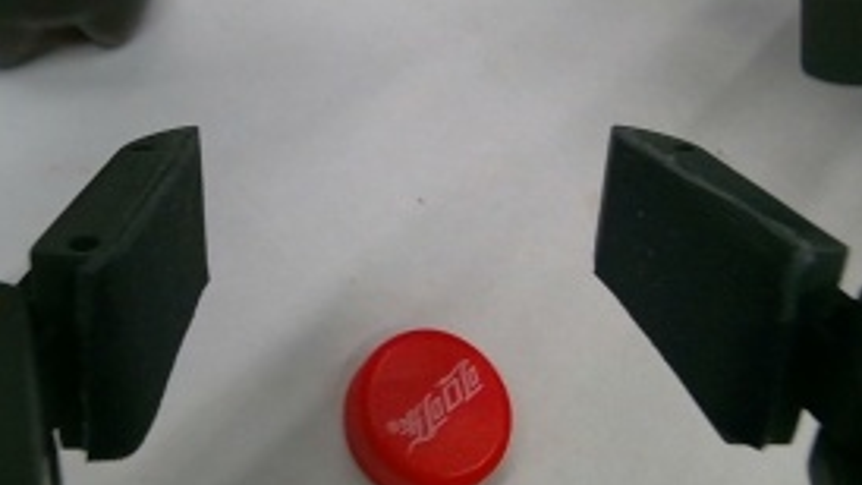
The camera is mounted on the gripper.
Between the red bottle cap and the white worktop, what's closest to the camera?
The red bottle cap
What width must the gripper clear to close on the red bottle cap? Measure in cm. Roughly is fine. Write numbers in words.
Three centimetres
